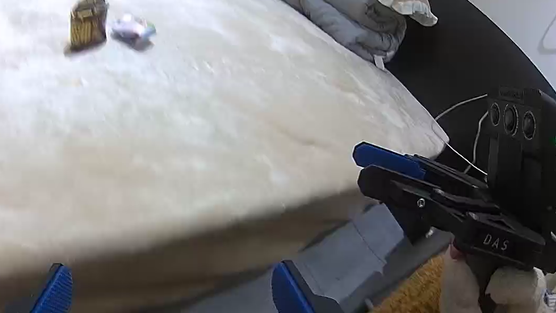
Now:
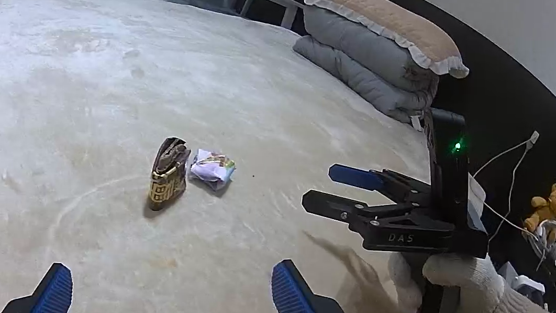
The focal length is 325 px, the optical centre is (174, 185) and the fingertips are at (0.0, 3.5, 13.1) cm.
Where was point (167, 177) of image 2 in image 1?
[84, 19]
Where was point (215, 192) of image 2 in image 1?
[134, 47]
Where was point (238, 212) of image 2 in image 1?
[153, 62]
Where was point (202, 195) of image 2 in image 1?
[121, 48]
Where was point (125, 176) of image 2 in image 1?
[54, 29]
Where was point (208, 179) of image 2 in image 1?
[127, 35]
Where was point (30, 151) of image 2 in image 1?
out of view
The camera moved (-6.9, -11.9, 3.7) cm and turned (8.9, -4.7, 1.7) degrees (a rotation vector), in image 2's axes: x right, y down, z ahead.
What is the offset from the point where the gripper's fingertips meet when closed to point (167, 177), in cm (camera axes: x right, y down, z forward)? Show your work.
In image 1: (84, 19)
Lens distortion: too large to triangulate
Depth by eye ≈ 29.6 cm
Right of the camera = (x - centre x) * depth / focal length = (167 - 174) * 29.6 / 325 = -0.6 cm
Down from the camera = (y - centre y) * depth / focal length = (177 - 185) * 29.6 / 325 = -0.7 cm
From the fingertips = (right, down, depth) - fingertips = (-0.6, -0.7, 29.6) - (0.0, 3.5, 13.1) = (-0.6, -4.2, 16.5) cm
Is that point where the fingertips would close? no
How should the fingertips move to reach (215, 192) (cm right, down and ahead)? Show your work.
In image 1: (134, 47)
Lens distortion: too large to triangulate
Depth by eye ≈ 37.0 cm
Right of the camera = (x - centre x) * depth / focal length = (215 - 174) * 37.0 / 325 = 4.7 cm
Down from the camera = (y - centre y) * depth / focal length = (192 - 185) * 37.0 / 325 = 0.8 cm
From the fingertips = (right, down, depth) - fingertips = (4.7, 0.8, 37.0) - (0.0, 3.5, 13.1) = (4.7, -2.7, 23.9) cm
Is that point where the fingertips would close? no
